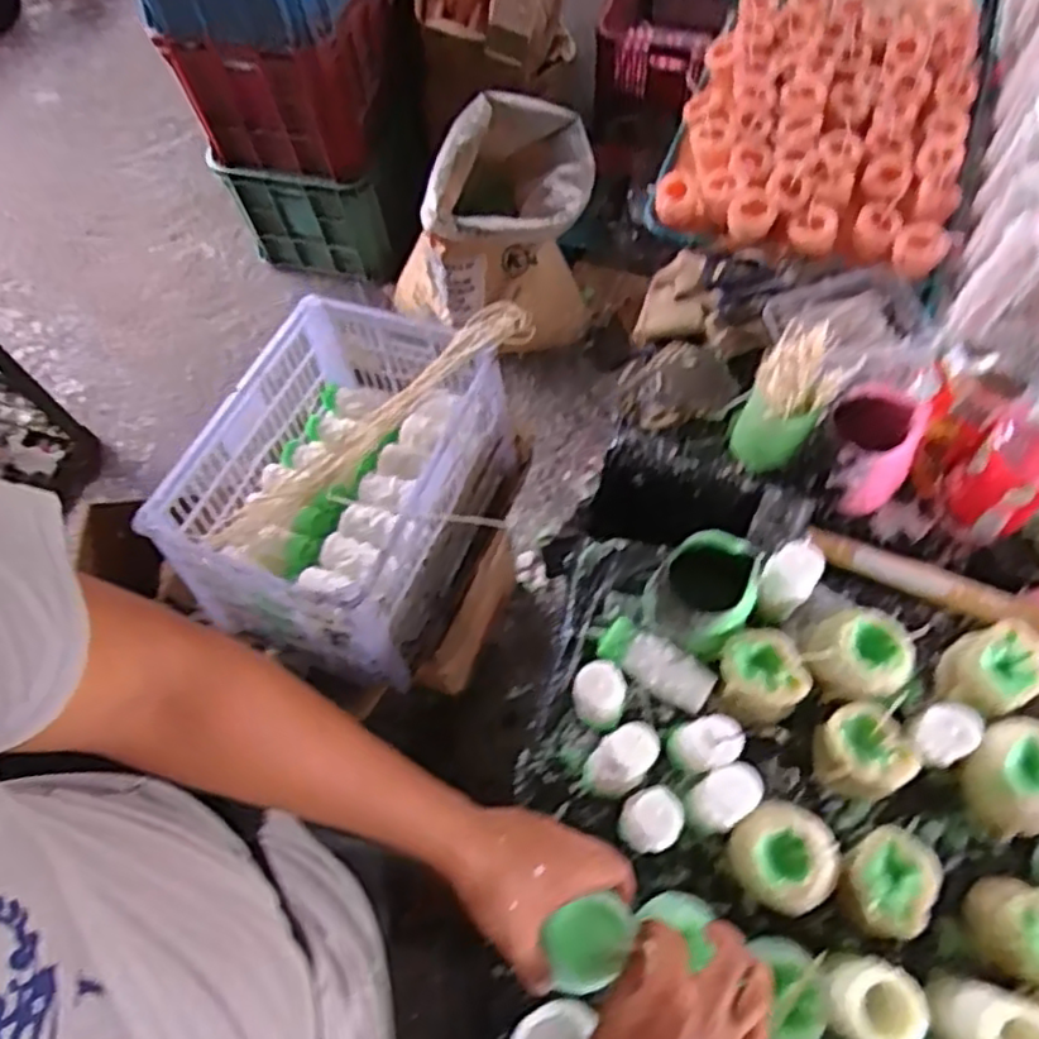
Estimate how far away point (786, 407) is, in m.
0.747
